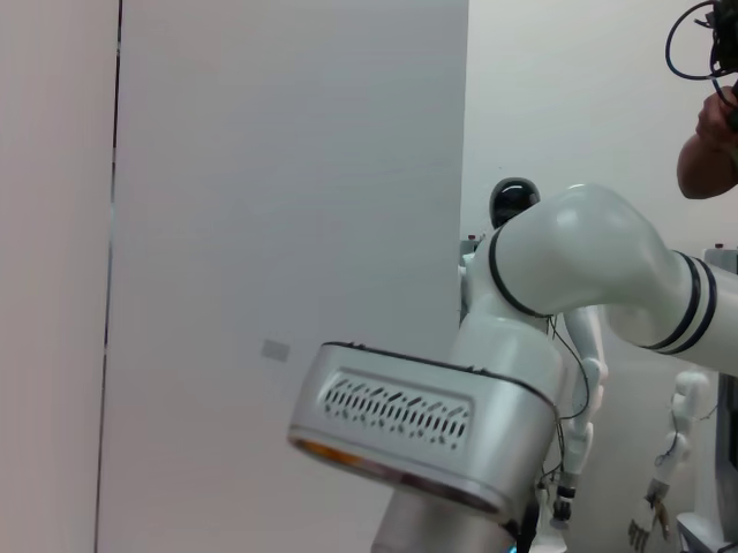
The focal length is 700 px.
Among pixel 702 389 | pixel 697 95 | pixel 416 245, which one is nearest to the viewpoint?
pixel 416 245

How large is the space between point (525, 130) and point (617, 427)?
120.6 cm

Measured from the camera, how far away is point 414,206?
2.594ft

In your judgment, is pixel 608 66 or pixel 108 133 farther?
pixel 608 66

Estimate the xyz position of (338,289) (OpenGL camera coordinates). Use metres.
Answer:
(-0.026, -0.012, -0.794)

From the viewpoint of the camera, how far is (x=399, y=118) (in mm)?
793

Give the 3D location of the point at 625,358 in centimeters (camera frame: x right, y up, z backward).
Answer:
(102.3, -30.9, -273.8)

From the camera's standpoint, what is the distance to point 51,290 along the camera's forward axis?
0.707 metres

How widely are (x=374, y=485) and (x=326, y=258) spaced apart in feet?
0.851

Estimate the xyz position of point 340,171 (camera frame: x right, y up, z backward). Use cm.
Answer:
(-2.3, 12.3, -79.7)

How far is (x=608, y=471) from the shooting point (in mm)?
2758

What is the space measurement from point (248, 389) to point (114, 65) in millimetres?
404

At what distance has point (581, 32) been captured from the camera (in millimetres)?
2641

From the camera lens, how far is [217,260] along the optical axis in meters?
0.804

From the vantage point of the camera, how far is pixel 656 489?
229.7 centimetres

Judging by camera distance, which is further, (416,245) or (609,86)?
(609,86)

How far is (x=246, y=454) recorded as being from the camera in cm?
79.6

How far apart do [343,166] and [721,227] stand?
2.275 metres

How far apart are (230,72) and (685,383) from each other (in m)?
1.967

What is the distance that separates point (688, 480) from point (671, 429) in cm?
55.0

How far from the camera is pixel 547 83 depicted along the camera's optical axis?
8.758 feet

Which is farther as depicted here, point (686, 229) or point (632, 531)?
point (686, 229)

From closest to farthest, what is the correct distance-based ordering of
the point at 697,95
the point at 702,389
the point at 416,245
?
the point at 416,245 < the point at 702,389 < the point at 697,95
